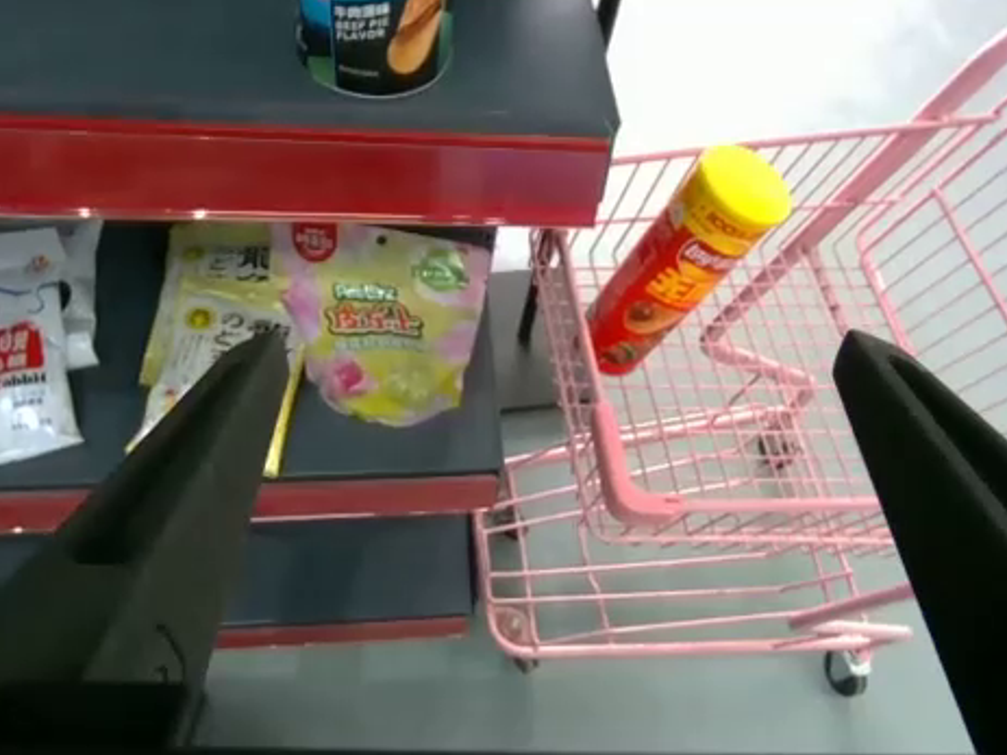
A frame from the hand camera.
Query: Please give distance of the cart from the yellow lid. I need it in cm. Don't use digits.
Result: Twenty-two centimetres
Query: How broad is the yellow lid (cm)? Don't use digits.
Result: Seven centimetres
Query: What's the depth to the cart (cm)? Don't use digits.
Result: Forty-five centimetres
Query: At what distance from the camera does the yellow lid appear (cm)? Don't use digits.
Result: Forty-six centimetres
